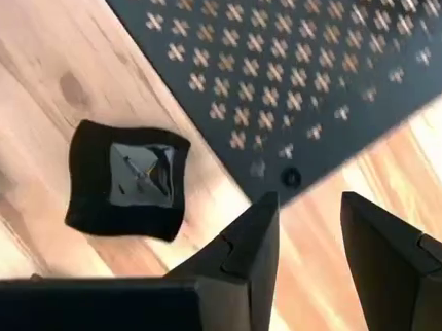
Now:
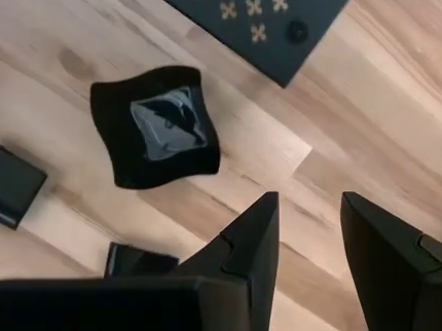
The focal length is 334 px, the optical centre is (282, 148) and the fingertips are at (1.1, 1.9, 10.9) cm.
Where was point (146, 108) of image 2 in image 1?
[125, 153]
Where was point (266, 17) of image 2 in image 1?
[268, 157]
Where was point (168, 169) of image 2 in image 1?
[124, 218]
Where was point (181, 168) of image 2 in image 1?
[138, 221]
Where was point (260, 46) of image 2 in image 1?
[256, 180]
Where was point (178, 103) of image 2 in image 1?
[159, 158]
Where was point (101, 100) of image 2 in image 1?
[85, 134]
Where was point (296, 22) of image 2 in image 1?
[294, 169]
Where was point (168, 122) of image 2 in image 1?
[141, 173]
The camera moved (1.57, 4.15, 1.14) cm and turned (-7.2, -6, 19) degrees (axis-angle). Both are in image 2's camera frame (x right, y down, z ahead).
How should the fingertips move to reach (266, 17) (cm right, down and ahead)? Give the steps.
Match in image 1: (268, 157)
Lens distortion: small
Without the rotation = (268, 157) rotated by (7.2, 6, -19) degrees = (299, 114)
Shift in y = 114 - 17 = 97 px
Pixels from centre = 114 - 148 = -34 px
Depth = (focal length * move down - pixels from centre * move ahead) / shift = (334 * 4.15 - (-34) * 1.14) / 97 = (1386.1 - (-38.76)) / 97 = 1424.86 / 97 = 14.7 cm
Right of the camera = (x - centre x) * depth / focal length = (266 - 282) * 14.7 / 334 = -0.7 cm
Down from the camera = (y - centre y) * depth / focal length = (17 - 148) * 14.7 / 334 = -5.8 cm
From the fingertips = (right, down, depth) - fingertips = (-0.7, -5.8, 14.7) - (1.1, 1.9, 10.9) = (-1.8, -7.7, 3.8) cm
If I closed now, would that point be between the fingertips? no
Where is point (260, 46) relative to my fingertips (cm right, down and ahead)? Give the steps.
Match in image 1: (256, 180)
Lens distortion: small
Without the rotation = (256, 180) rotated by (7.2, 6, -19) degrees = (295, 140)
Shift in y = 140 - 46 = 94 px
Pixels from centre = 140 - 148 = -8 px
Depth = (focal length * move down - pixels from centre * move ahead) / shift = (334 * 4.15 - (-8) * 1.14) / 94 = (1386.1 - (-9.12)) / 94 = 1395.22 / 94 = 14.8 cm
Right of the camera = (x - centre x) * depth / focal length = (260 - 282) * 14.8 / 334 = -1.0 cm
Down from the camera = (y - centre y) * depth / focal length = (46 - 148) * 14.8 / 334 = -4.5 cm
From the fingertips = (right, down, depth) - fingertips = (-1.0, -4.5, 14.8) - (1.1, 1.9, 10.9) = (-2.1, -6.4, 3.9) cm
If I closed now, would that point be between the fingertips? no
